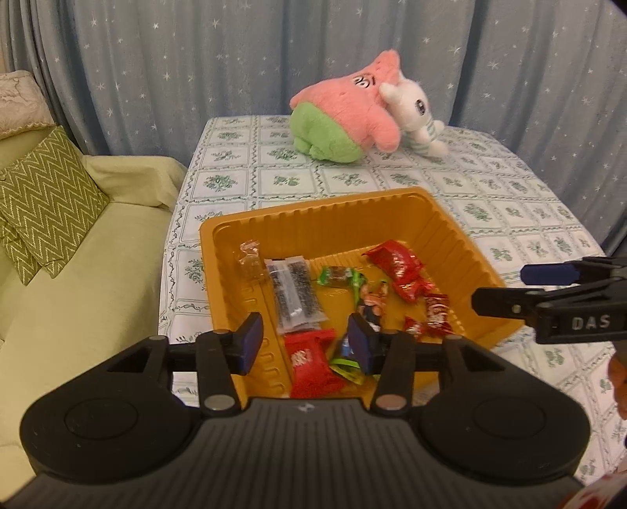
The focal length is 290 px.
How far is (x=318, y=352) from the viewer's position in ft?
0.763

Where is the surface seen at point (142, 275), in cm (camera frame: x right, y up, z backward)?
(-44.5, -7.3, -70.5)

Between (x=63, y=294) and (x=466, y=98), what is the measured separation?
1.325m

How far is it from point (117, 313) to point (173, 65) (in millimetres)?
724

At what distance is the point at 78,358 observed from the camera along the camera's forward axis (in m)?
0.515

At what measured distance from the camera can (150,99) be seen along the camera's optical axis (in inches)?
31.16

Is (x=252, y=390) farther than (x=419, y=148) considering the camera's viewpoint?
No

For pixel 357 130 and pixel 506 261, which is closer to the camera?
pixel 506 261

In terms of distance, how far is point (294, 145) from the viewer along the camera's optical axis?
49.9 cm

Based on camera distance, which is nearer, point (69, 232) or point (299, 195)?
point (299, 195)

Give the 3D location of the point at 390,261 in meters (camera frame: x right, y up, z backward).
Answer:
(0.093, -0.015, -0.313)

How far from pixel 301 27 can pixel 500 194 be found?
669 millimetres

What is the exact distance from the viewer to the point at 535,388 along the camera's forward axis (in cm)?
5.2

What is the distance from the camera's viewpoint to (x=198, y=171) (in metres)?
0.447

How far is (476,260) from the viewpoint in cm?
27.3

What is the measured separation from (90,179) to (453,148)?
1.121 meters

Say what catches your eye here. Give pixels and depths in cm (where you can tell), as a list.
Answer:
- sofa (78, 294): 63.1 cm
- zigzag cushion (43, 204)
- red pack (312, 364): 22.5 cm
- green wrapper (347, 366): 23.3 cm

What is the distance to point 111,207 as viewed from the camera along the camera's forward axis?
87.3 cm
